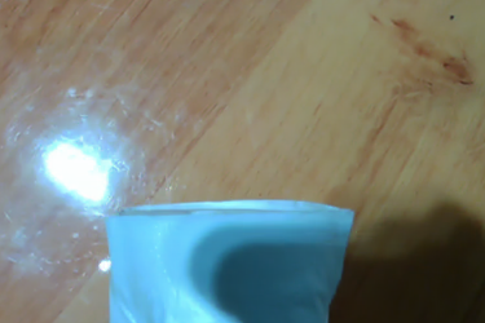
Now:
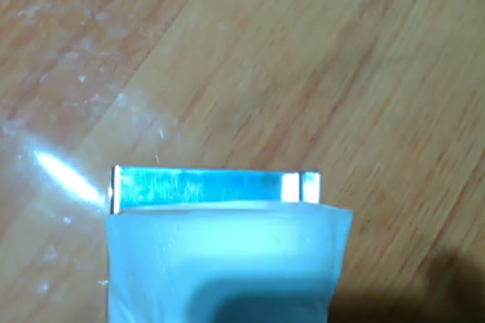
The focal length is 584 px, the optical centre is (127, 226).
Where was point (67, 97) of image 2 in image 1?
[62, 253]
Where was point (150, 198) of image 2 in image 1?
out of view
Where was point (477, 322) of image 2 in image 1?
out of view
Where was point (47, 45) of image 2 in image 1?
[42, 202]
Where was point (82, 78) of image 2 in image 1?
[76, 234]
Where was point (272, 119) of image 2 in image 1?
hidden
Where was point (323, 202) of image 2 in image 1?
out of view
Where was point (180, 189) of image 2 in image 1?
out of view
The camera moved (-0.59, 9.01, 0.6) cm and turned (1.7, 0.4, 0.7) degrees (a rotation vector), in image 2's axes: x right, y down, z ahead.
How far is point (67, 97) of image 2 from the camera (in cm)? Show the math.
Same point in image 1: (62, 253)
Lens distortion: small
Corrected for the turn = (62, 253) rotated by (-1.7, -0.4, -0.7) degrees = (58, 271)
Shift in y = 271 - 97 = 174 px
Pixels from centre = 271 - 226 = 45 px
Depth = (focal length * move down - pixels from centre * move ahead) / shift = (584 * 9.01 - 45 * 0.6) / 174 = (5261.84 - 27) / 174 = 5234.84 / 174 = 30.1 cm
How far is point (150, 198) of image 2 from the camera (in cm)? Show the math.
Same point in image 1: out of view, so can't triangulate
Depth by eye ≈ 29.6 cm
